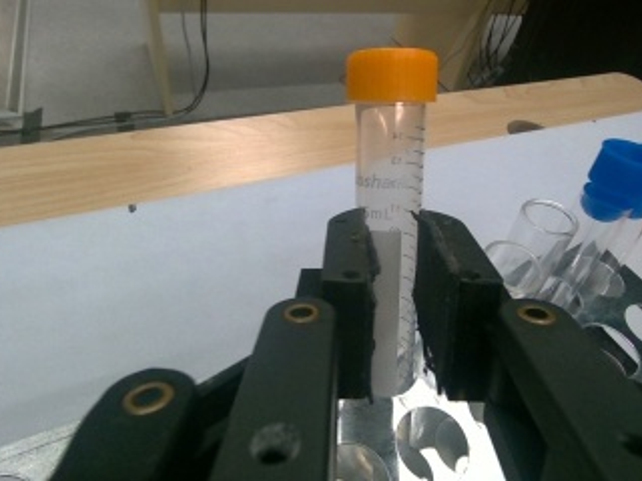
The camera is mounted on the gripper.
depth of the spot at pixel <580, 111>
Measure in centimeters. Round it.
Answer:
Approximately 44 cm.
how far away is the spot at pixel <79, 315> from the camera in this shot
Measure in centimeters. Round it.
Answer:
I'd estimate 20 cm.
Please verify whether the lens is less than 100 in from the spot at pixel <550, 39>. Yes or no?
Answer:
Yes
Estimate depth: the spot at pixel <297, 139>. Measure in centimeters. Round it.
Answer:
35 cm or so.
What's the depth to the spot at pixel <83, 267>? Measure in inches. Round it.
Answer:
Approximately 9 in.
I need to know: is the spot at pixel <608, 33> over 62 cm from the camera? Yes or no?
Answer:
Yes
